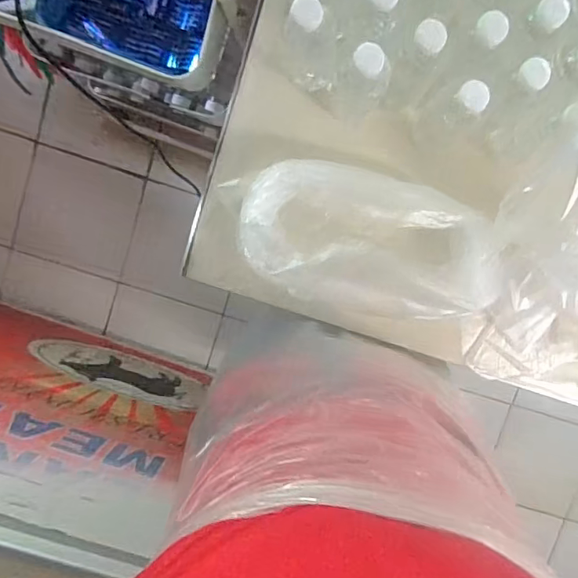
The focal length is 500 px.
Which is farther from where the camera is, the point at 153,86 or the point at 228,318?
the point at 228,318

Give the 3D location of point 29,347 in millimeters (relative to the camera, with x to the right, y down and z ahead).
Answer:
(-573, 133, 1187)

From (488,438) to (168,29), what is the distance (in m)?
1.379

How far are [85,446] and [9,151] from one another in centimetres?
102.6

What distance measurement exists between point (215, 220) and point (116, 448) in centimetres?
47.8

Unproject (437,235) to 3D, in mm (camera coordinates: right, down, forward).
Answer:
(187, -66, 604)

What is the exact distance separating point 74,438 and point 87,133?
920mm

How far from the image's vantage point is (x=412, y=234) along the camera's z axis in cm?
61.2

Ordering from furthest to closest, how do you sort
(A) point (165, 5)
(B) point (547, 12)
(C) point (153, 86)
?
(C) point (153, 86)
(A) point (165, 5)
(B) point (547, 12)

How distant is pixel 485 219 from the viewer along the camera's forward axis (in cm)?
56.4

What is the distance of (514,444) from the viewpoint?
61.74 inches

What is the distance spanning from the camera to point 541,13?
44.2 cm

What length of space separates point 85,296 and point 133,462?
0.801 m

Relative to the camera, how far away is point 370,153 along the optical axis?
0.641 m

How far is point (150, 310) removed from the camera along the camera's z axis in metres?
1.568

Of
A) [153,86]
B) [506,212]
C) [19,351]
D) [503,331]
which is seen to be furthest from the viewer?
[19,351]

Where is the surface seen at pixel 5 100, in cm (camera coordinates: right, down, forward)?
(-75.5, -50.8, 145.9)

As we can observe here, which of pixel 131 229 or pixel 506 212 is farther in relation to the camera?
pixel 131 229

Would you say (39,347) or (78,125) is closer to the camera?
(39,347)

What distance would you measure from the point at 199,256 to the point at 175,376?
75.0cm

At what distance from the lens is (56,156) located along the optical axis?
1508 mm

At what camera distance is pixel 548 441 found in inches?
60.70

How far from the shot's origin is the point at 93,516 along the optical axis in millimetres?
716
